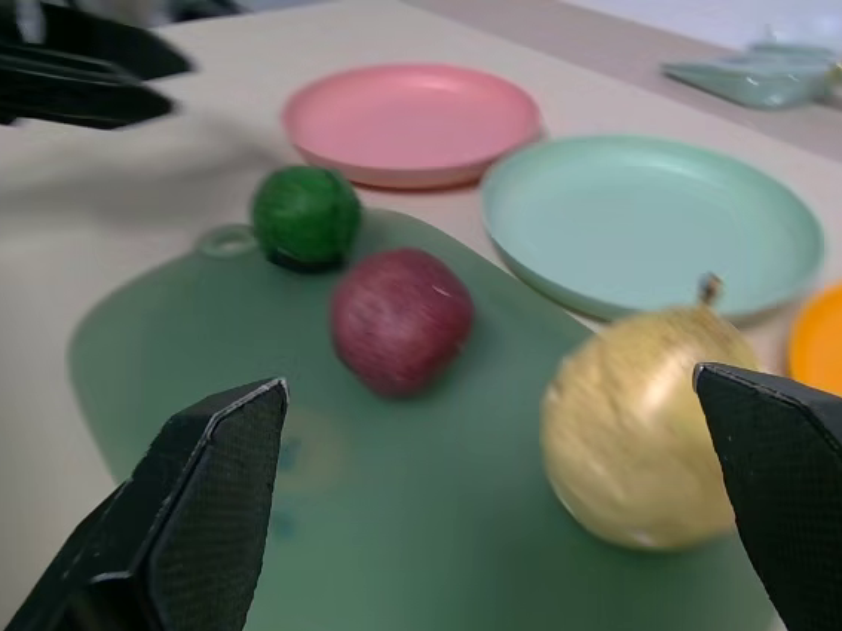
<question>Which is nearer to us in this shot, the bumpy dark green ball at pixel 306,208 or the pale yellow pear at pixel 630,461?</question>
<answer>That's the pale yellow pear.</answer>
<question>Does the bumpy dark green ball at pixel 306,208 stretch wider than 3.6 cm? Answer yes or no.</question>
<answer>yes</answer>
